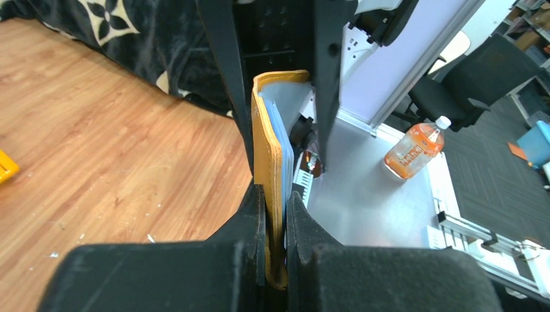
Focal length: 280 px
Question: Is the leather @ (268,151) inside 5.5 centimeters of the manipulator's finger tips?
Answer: yes

